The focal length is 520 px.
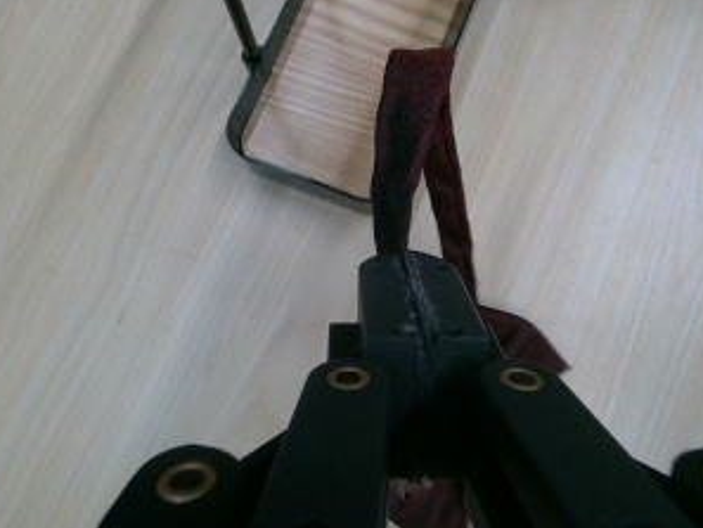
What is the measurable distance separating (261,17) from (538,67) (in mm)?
168

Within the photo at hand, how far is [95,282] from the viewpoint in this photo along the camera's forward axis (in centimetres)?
29.1

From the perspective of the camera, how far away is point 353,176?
0.930ft

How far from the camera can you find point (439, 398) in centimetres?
8.3

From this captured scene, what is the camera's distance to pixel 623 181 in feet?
0.928

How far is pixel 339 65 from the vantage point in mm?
294

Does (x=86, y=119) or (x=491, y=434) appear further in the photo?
(x=86, y=119)

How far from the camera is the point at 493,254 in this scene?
281 mm

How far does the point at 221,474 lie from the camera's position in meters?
0.058

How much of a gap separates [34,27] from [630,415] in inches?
16.27

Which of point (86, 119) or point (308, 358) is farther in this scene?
point (86, 119)

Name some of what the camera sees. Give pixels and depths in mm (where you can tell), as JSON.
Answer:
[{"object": "wooden tray", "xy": [353, 72], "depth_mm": 293}, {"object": "dark maroon strap", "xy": [408, 145]}, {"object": "table", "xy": [43, 216], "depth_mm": 299}]

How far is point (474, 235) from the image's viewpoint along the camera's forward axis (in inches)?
11.13

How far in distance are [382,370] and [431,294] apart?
0.090ft

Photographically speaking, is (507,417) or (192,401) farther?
(192,401)

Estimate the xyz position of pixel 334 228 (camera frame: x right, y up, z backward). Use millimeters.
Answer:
(-9, 20, -288)

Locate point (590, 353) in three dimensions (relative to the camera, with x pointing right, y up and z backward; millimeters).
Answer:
(127, -48, -270)

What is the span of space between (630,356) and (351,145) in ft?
0.615
